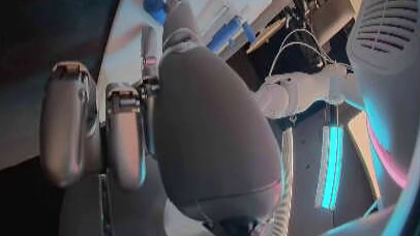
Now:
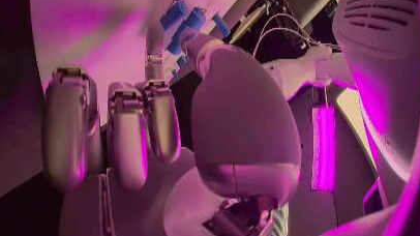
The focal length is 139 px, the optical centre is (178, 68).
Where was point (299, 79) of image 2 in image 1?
[313, 95]
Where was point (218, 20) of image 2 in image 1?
[247, 28]
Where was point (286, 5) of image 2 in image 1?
[306, 21]
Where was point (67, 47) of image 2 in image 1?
[137, 28]
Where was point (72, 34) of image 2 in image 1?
[145, 18]
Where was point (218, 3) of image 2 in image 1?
[248, 12]
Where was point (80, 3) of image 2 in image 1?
out of view
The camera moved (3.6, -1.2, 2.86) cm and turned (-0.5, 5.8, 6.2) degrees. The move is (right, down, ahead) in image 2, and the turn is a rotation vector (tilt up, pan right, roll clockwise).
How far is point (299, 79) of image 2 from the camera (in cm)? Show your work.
In image 1: (313, 95)
Lens distortion: too large to triangulate
Depth ≈ 35.4 cm
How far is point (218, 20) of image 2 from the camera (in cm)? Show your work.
In image 1: (247, 28)
Lens distortion: too large to triangulate
Depth ≈ 27.2 cm
